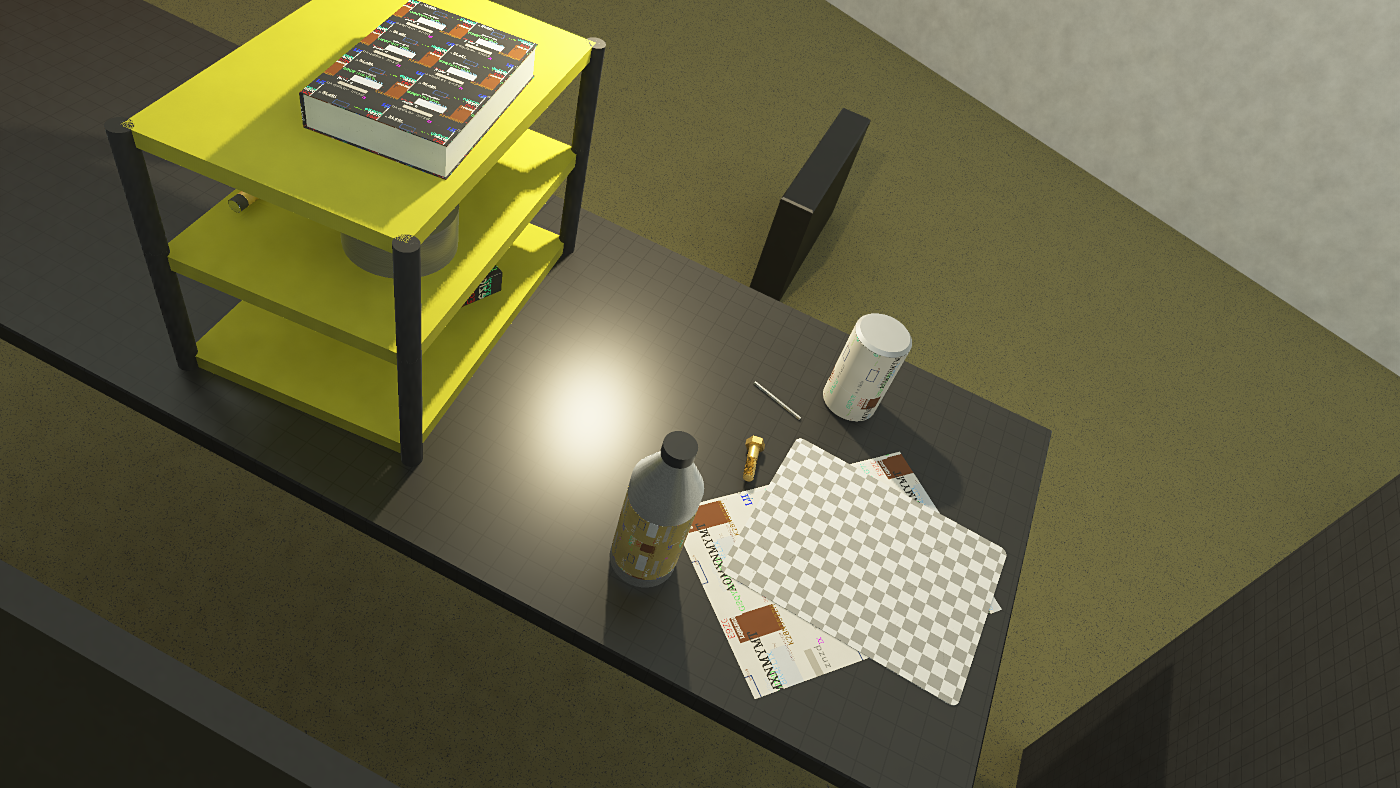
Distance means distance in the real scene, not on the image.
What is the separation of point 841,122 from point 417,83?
1673 mm

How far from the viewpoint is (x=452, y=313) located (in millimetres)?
875

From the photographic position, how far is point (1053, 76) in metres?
2.964

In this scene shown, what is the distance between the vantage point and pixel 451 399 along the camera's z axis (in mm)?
975

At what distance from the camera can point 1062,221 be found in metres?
2.805

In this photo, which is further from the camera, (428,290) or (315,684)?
(315,684)

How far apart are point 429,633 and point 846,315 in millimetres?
1266

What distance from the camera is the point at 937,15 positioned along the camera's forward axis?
3141 mm

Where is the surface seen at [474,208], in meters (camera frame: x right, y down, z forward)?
(-0.234, -0.192, 0.960)

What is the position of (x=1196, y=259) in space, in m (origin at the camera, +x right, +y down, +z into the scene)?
(1.519, -0.412, 2.833)

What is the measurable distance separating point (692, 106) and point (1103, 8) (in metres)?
1.265

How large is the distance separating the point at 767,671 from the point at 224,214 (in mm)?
670

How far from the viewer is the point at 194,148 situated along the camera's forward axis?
73.2 centimetres

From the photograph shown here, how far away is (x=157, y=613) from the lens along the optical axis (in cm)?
148.6

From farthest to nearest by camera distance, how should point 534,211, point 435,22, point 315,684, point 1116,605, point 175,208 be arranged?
point 1116,605 → point 315,684 → point 175,208 → point 534,211 → point 435,22

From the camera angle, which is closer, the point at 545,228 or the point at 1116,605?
the point at 545,228

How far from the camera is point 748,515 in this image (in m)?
0.973
